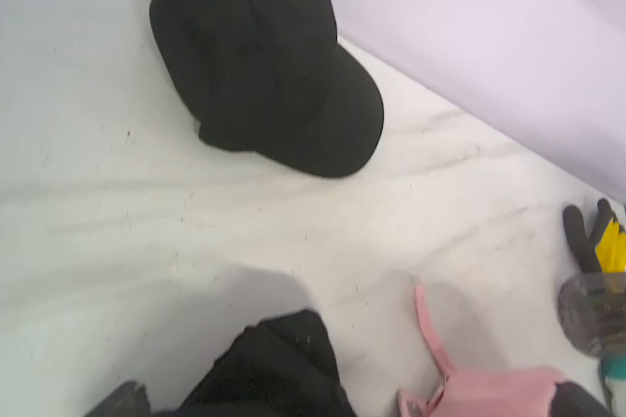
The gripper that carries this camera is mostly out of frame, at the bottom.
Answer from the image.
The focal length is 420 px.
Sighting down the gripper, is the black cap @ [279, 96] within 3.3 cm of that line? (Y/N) N
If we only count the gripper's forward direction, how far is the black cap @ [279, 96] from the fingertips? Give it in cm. around 28.9 cm
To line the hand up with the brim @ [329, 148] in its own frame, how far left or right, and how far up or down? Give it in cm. left by 2.8 cm, then down by 9.2 cm
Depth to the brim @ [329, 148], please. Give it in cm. around 43.7 cm
